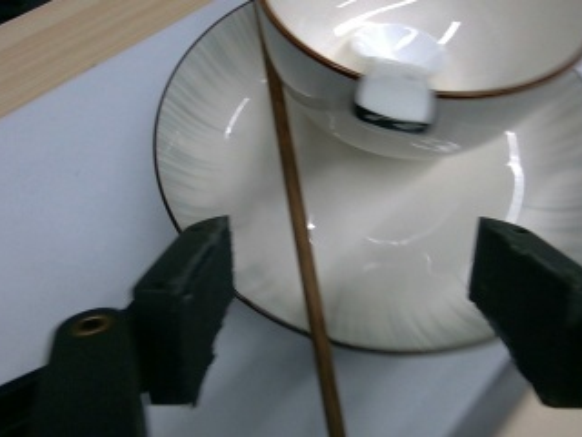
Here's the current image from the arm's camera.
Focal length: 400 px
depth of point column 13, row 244 0.171 m
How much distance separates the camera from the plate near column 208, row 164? 0.170 m
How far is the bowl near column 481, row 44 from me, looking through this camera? 0.155 m
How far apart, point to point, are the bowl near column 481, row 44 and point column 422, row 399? 0.140 m
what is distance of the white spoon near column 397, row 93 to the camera 0.085 m
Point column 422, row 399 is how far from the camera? 0.139 m
